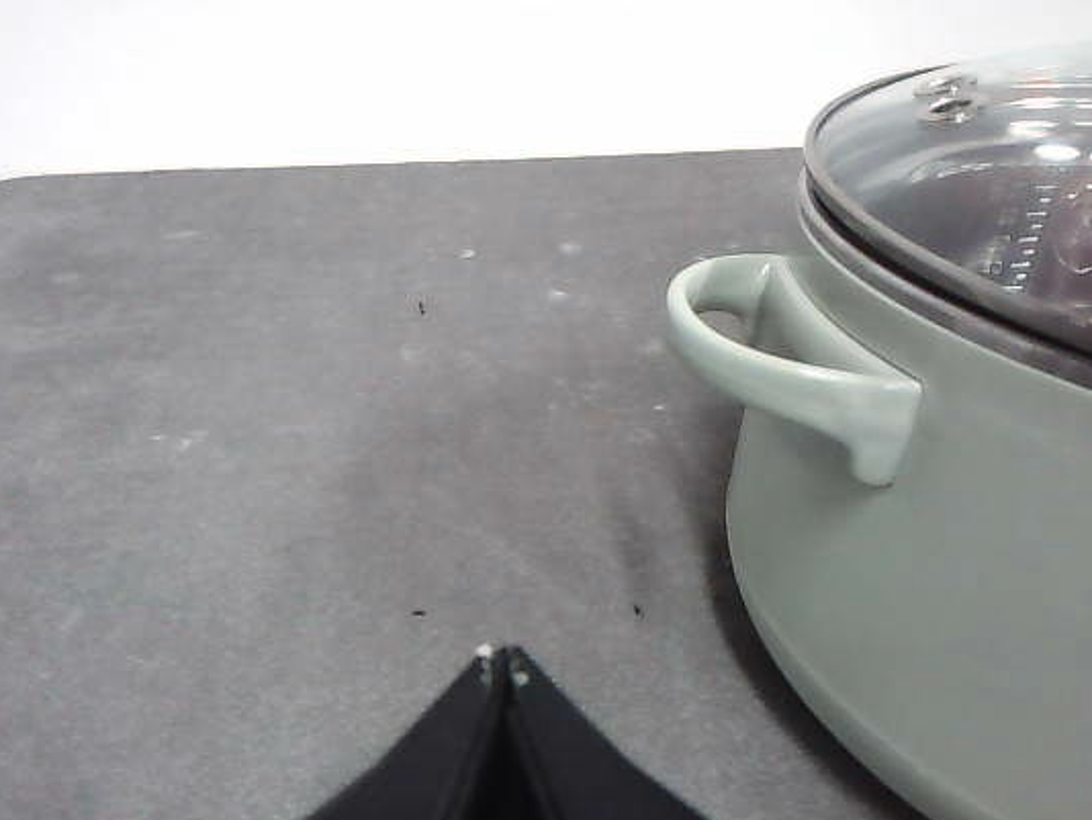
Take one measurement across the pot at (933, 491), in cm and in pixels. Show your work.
Actual size ≈ 19.6 cm
Opposite edges: (904, 76), (904, 796)
Size in the image = 796 − 76 = 720 px
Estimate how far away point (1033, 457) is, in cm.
16.8
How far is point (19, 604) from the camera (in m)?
0.32
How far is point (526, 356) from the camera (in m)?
0.46
